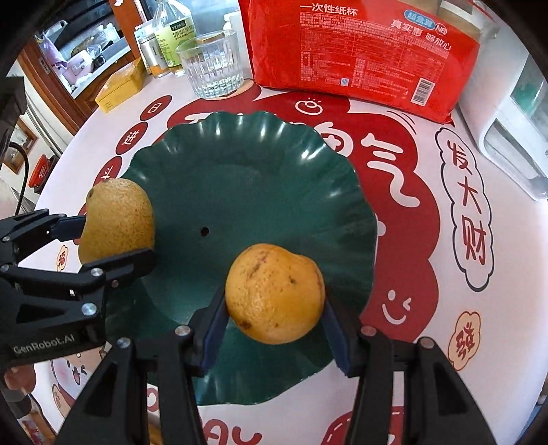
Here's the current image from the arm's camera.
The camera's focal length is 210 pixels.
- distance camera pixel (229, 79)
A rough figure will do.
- 22 cm
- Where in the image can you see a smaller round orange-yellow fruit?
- (274, 292)
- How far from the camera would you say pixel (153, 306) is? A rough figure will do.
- 14 cm
